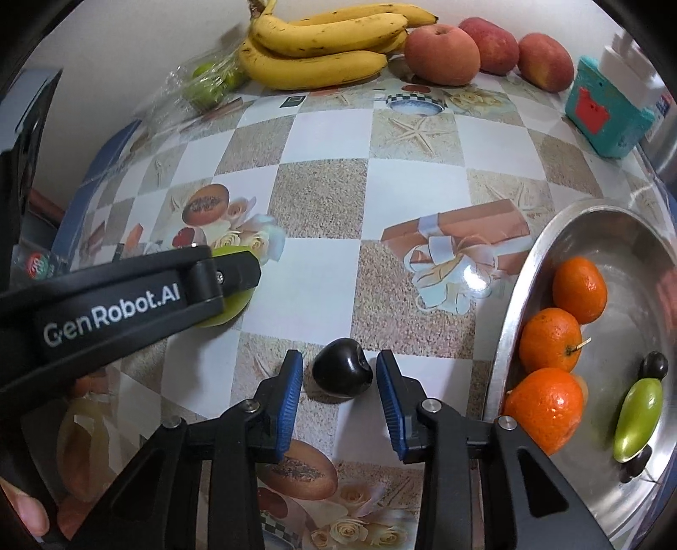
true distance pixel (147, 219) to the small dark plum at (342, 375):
24.4 centimeters
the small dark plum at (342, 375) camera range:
11.3 centimeters
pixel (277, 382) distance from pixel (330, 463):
6.7 centimeters
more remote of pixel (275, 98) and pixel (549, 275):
pixel (275, 98)
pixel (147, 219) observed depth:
20.6 centimeters
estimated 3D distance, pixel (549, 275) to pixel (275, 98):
28.2 centimeters
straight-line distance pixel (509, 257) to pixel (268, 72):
27.4 centimeters
